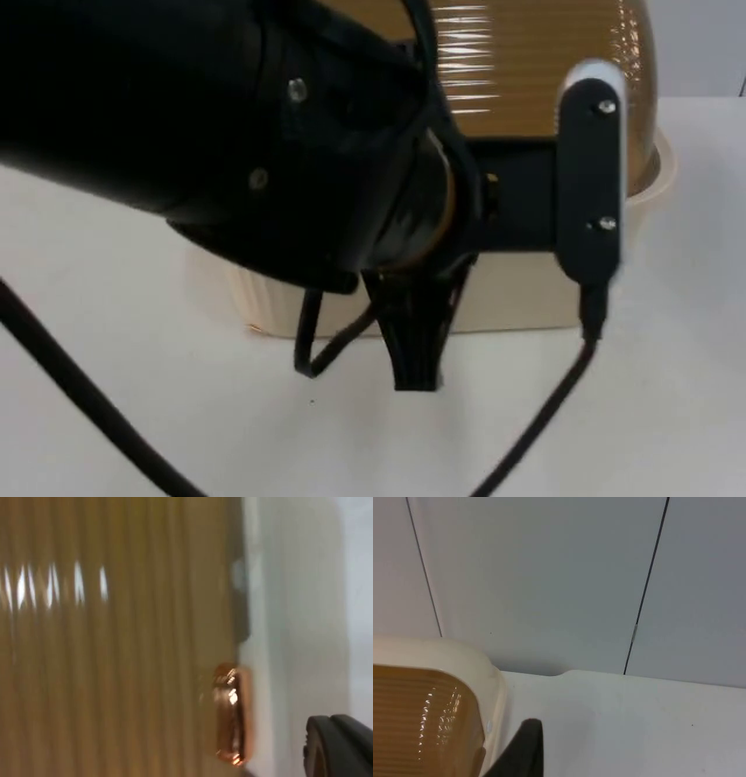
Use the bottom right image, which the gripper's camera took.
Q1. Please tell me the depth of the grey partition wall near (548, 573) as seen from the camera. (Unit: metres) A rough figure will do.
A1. Roughly 0.61 m from the viewpoint.

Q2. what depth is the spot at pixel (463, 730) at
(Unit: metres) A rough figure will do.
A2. The camera is 0.44 m from the spot at pixel (463, 730).

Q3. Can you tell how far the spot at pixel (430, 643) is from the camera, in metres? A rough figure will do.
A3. The camera is 0.46 m from the spot at pixel (430, 643).

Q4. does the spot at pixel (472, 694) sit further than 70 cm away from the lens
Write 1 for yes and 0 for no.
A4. 0

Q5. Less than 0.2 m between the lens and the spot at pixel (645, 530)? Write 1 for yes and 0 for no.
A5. 0

